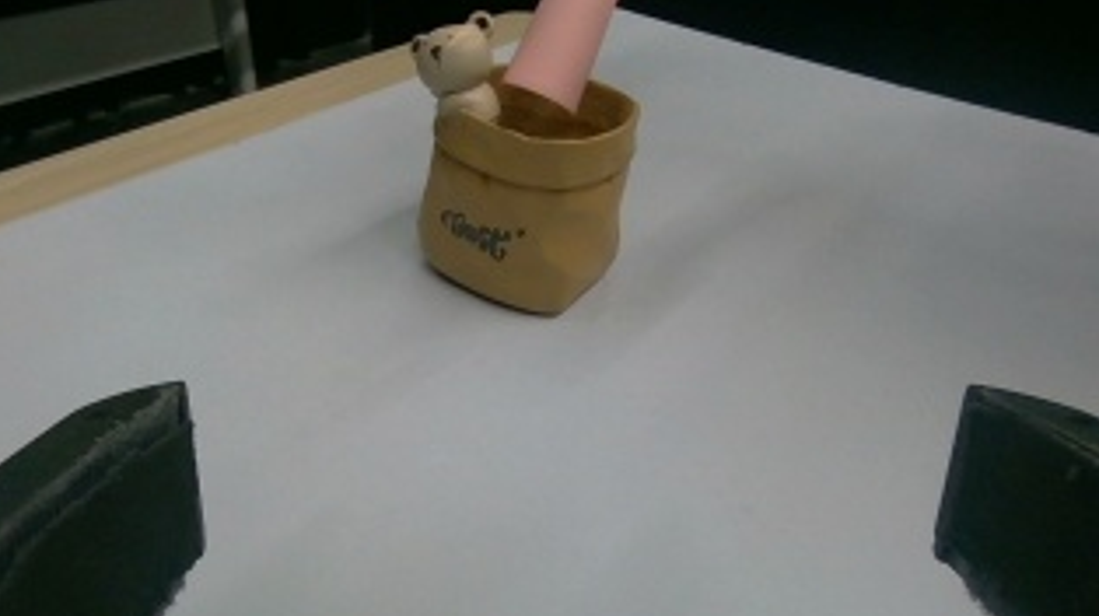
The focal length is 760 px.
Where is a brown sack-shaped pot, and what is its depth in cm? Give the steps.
Location: (523, 194)
Opposite edges: (433, 178), (616, 206)
Size in pixels = √((616 − 433)² + (206 − 178)²) = 185 px
Actual size ≈ 7.3 cm
Distance from the camera = focal length × actual size / size in pixels = 760 × 7.3 / 185 = 30.0 cm
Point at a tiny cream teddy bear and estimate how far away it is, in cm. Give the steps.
Location: (453, 50)
Opposite edges: (452, 24), (459, 108)
Size in pixels = √((459 − 452)² + (108 − 24)²) = 84 px
Actual size ≈ 2.9 cm
Distance from the camera = focal length × actual size / size in pixels = 760 × 2.9 / 84 = 26.2 cm
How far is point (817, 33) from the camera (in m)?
0.675
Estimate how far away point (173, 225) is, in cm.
35.1
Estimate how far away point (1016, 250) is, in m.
0.384
